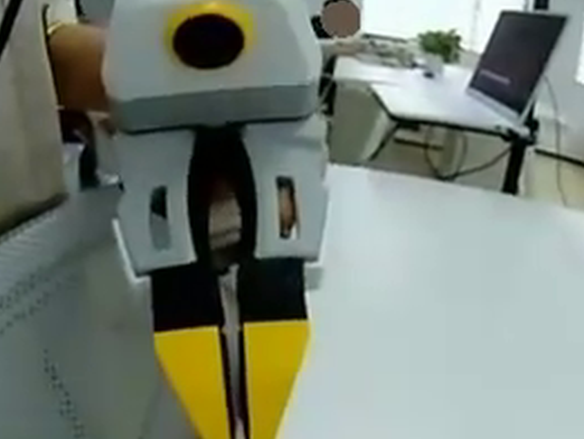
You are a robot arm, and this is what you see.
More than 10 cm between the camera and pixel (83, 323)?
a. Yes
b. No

a.

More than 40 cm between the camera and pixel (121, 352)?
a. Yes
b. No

b.

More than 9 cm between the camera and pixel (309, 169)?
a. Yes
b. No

a.

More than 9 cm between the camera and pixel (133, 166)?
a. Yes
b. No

a.

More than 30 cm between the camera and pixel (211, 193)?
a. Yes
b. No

b.

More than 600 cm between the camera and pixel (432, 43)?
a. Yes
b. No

b.

